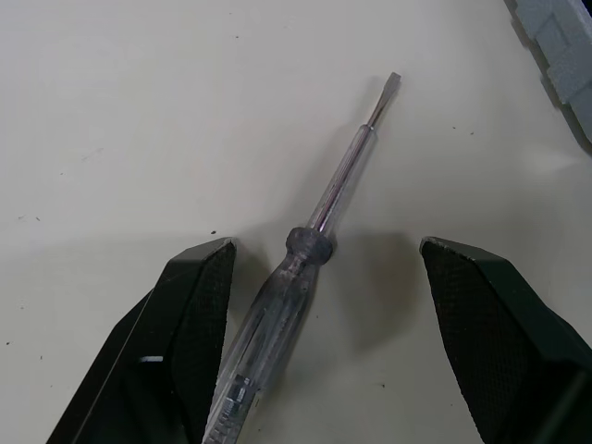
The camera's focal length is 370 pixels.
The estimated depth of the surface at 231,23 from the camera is 123 millimeters.
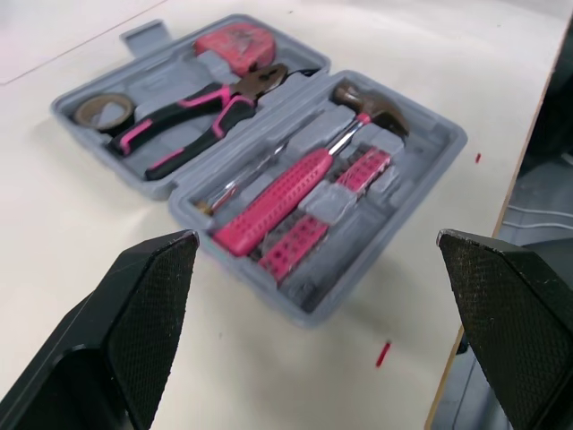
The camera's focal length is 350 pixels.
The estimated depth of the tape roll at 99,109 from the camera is 262 millimeters.
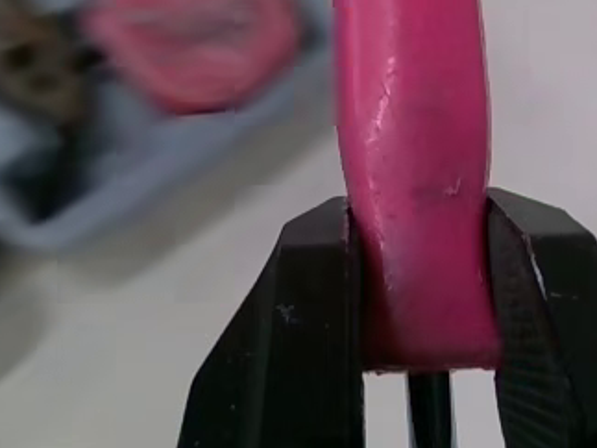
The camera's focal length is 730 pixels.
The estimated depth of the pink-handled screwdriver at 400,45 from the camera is 93 millimeters.
